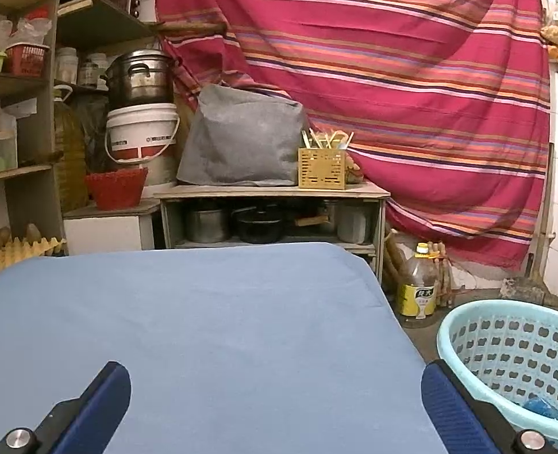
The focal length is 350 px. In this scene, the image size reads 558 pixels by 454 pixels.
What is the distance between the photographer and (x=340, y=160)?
3.681ft

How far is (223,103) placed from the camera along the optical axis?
1.217m

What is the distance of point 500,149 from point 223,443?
1685 mm

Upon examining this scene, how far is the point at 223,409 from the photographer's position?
0.869 feet

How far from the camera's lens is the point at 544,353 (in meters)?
0.356

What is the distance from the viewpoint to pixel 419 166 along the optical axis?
4.775 feet

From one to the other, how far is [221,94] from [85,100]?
0.629 metres

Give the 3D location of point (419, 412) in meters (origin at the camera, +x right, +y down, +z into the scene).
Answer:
(0.119, 0.151, 0.249)

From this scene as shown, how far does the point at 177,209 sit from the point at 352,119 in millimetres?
798

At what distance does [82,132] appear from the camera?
123.3cm

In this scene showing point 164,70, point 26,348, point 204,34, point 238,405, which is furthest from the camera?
point 204,34

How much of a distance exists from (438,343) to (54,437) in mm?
334

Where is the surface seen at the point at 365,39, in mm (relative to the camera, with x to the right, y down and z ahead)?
(362, -799, 1327)

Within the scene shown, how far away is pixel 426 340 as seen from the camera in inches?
48.26

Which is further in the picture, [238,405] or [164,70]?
[164,70]

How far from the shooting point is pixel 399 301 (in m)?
1.390

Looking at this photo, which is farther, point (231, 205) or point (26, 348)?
point (231, 205)

